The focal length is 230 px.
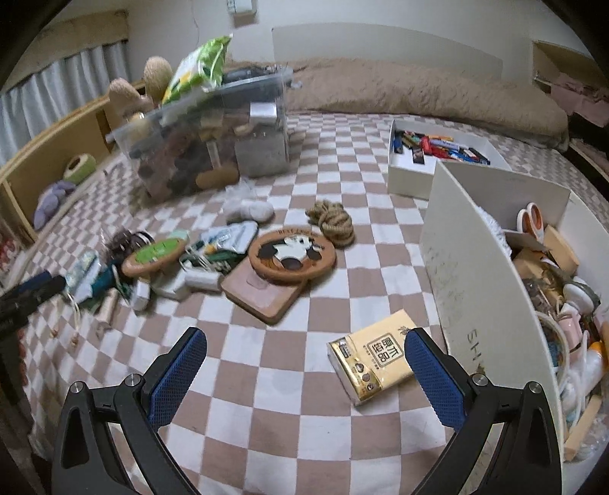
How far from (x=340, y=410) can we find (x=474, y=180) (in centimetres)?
26.0

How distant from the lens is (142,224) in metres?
0.377

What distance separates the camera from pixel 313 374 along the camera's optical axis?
0.591 ft

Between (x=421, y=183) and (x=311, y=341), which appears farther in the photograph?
(x=421, y=183)

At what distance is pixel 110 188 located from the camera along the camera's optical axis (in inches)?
19.94

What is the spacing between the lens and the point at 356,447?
0.132m

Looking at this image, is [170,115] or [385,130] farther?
[385,130]

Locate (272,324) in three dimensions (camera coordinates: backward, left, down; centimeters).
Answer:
(-21.7, 3.3, 6.0)

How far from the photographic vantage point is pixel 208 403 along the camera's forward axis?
0.541 feet

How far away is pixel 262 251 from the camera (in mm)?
253

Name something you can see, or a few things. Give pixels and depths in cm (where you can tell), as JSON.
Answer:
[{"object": "white box", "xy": [480, 274], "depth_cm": 13.0}, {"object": "clear tub", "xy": [213, 141]}, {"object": "rope knot", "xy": [332, 221]}, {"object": "checked bedcover", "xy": [297, 438], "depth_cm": 14.3}, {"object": "panda disc", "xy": [292, 251], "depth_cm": 25.7}, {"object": "yellow tissue pack", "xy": [375, 356], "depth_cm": 15.9}]

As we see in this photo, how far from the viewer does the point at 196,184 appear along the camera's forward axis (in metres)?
0.425

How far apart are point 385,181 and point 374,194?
0.056 m

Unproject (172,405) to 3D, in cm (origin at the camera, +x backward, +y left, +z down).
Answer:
(-6.6, 5.1, 5.4)

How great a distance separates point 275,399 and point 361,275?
5.95 inches

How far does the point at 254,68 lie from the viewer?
0.324m

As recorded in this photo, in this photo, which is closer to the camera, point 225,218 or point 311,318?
point 311,318

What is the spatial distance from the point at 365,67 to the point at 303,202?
73.9 cm
